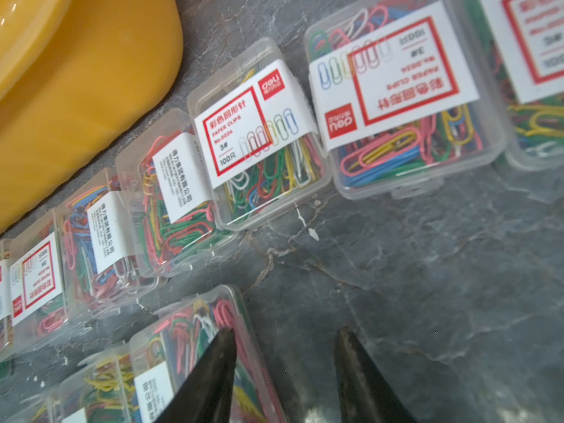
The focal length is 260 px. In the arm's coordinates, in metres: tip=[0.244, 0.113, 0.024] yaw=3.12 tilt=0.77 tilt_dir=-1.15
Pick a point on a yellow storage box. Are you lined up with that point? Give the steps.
Yellow storage box: pixel (54, 46)
Where the gripper would land, going straight down: (301, 327)
Error right in the image ≈ -0.079 m
Error up in the image ≈ 0.103 m
Image right, in the arm's axes = (cos(yaw), sin(yaw)) = (cos(3.12), sin(3.12)) = (-1.000, 0.022)
Image up, in the arm's axes = (-sin(yaw), cos(yaw)) = (-0.022, -1.000)
Move = error right * image right + error up * image up = -0.079 * (-1.000, 0.022) + 0.103 * (-0.022, -1.000) = (0.077, -0.105) m
Goal = tip + move = (0.244, 0.113) + (0.077, -0.105) = (0.321, 0.008) m
Distance to move = sqrt(0.077^2 + (-0.105)^2) = 0.130 m
Lined up (within 0.02 m)? 0.130 >= 0.02, so no
